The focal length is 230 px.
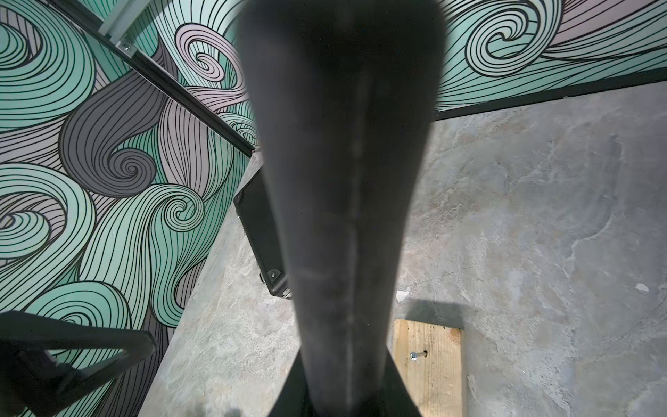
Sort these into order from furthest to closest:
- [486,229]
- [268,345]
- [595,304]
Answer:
[268,345] > [486,229] > [595,304]

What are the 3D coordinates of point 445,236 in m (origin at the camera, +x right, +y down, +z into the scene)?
(0.159, 0.043, 0.352)

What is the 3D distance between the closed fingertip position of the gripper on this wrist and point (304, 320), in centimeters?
4.8

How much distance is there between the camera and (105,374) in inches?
5.61

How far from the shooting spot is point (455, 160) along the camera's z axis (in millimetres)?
399

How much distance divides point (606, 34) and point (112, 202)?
0.945 m

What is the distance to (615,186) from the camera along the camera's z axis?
0.281m

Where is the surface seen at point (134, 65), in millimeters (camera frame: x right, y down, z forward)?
(-498, -317, 566)

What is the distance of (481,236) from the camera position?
1.079ft

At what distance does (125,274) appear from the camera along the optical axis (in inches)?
22.50

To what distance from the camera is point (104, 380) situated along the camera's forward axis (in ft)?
0.470

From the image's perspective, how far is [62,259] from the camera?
19.31 inches

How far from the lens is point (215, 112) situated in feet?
2.307

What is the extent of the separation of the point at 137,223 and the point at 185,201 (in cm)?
12.0

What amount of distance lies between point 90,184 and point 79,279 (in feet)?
0.638

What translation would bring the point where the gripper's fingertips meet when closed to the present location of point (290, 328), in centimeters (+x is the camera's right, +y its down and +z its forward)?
(-8.7, 15.1, 31.9)

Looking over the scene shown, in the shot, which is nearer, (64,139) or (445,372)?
(445,372)

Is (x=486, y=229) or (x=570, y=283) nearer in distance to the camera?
(x=570, y=283)

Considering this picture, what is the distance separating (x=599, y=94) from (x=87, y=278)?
0.996 metres

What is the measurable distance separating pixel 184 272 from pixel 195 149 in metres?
0.337

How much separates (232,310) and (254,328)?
3.59 inches

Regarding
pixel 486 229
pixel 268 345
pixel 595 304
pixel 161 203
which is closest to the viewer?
pixel 595 304

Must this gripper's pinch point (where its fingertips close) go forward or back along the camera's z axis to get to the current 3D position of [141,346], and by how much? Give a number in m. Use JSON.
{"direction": "forward", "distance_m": 0.055}

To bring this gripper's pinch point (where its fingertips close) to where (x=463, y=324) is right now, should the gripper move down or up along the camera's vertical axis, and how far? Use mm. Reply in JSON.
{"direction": "down", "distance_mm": 89}

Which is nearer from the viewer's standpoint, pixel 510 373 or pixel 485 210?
pixel 510 373

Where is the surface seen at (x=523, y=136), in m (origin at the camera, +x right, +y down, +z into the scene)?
(0.282, -0.100, 0.360)

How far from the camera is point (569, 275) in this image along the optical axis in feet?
0.881
